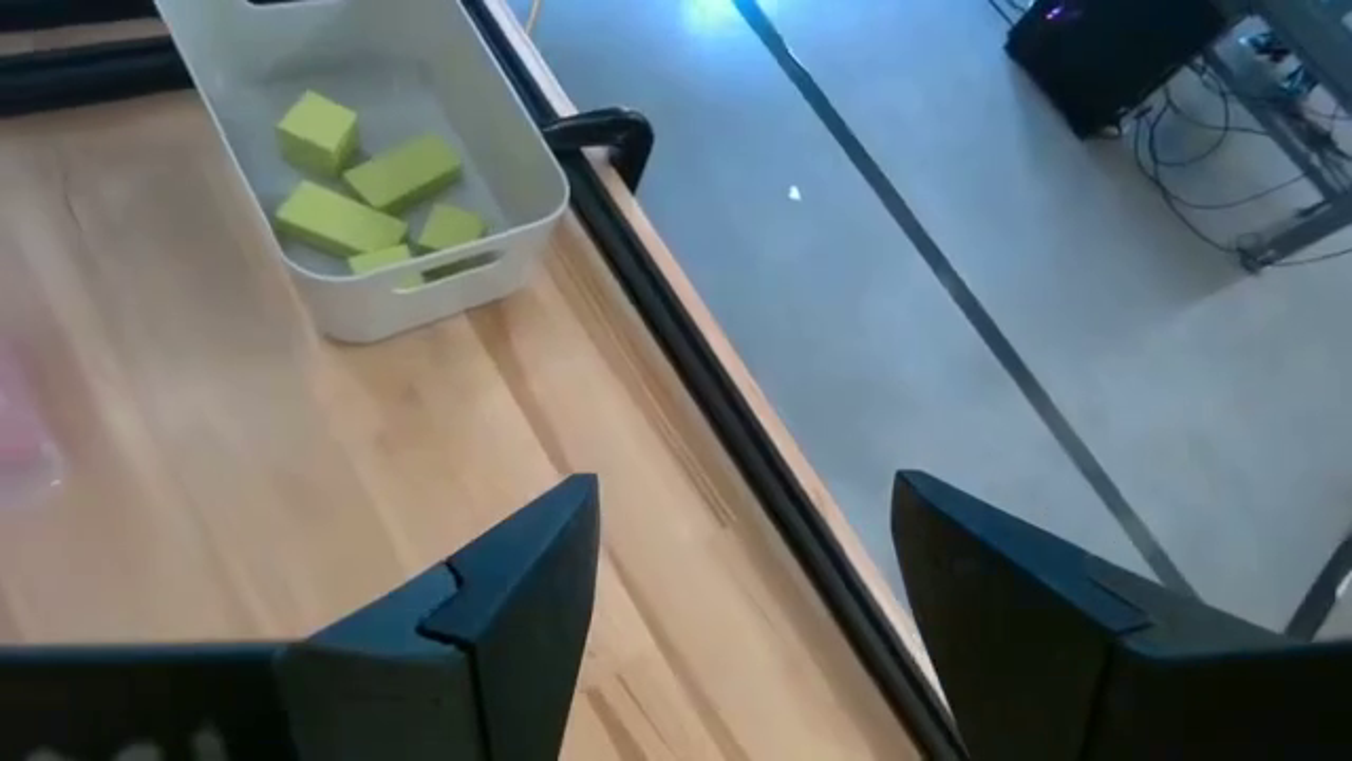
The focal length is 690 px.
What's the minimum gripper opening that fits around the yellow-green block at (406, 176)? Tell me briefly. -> I'd put it at 33 mm.
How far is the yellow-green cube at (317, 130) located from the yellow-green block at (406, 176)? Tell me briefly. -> Best guess: 49 mm.
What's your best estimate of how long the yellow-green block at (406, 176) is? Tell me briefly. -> Roughly 63 mm.
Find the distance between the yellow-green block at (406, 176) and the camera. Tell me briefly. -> Roughly 395 mm.
